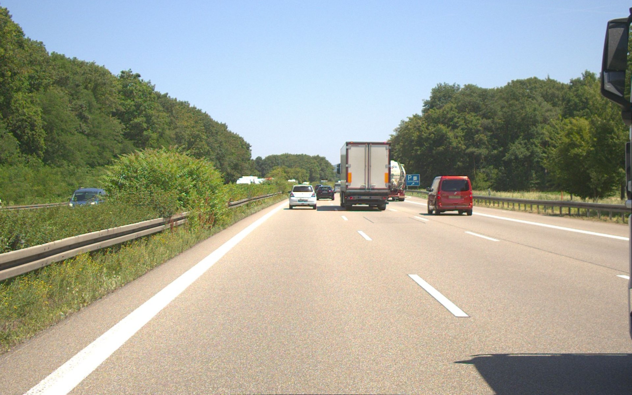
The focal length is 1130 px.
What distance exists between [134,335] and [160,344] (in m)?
1.16

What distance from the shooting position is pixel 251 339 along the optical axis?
432 inches

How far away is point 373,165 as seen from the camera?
64272 millimetres

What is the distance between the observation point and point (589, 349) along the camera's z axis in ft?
34.1

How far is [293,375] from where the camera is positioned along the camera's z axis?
8.92 m

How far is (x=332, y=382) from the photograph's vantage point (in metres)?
8.54

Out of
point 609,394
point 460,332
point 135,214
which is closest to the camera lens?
point 609,394

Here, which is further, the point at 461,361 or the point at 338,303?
the point at 338,303

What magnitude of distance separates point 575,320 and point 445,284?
4.37 metres

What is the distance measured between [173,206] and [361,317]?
566 inches

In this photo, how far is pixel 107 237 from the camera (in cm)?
1868

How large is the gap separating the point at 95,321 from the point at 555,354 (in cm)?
502

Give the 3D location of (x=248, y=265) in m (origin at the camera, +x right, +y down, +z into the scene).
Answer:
(-1.19, 1.31, 20.62)

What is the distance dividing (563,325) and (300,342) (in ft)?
10.2

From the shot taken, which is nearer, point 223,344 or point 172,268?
point 223,344

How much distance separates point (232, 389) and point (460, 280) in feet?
32.2

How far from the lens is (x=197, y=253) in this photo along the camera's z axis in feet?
78.1

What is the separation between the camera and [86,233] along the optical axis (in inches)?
658

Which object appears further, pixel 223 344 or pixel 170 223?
pixel 170 223

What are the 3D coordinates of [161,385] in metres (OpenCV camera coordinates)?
(-1.15, 1.43, 8.49)

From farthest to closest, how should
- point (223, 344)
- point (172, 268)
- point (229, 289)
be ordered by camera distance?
point (172, 268) → point (229, 289) → point (223, 344)

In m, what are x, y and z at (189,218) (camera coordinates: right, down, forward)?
(-3.32, 0.66, 30.12)

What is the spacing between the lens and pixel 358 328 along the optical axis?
466 inches
